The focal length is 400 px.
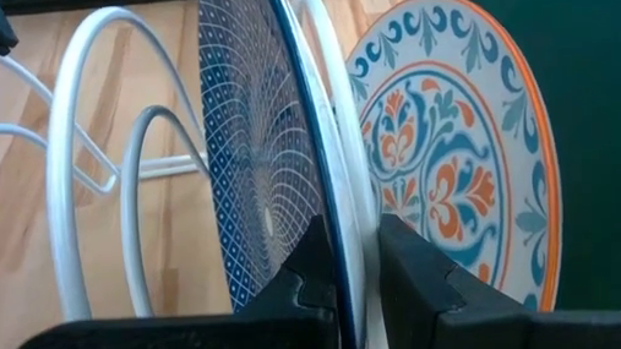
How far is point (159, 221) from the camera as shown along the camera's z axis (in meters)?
0.316

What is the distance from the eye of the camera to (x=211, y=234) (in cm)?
30.5

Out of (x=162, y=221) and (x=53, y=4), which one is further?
(x=53, y=4)

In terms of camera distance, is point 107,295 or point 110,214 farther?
point 110,214

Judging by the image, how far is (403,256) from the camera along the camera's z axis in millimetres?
79

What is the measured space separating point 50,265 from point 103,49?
25.6 centimetres

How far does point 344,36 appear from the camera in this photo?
44.3cm

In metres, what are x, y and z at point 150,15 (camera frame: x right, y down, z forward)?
(-0.192, -0.191, 0.486)

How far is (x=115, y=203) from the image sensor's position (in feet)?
1.075

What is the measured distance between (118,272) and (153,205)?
0.057 m

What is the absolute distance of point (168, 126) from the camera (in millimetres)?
374

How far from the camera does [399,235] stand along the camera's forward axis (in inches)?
3.55

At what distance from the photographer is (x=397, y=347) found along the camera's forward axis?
78 millimetres

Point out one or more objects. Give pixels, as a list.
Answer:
- floral dish (447, 158)
- blue patterned dish (256, 132)

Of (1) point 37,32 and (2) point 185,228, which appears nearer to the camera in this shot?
(2) point 185,228

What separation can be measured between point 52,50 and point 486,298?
525mm

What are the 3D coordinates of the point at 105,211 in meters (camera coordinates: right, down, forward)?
(-0.160, 0.029, 0.324)

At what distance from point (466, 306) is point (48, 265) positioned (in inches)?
12.78
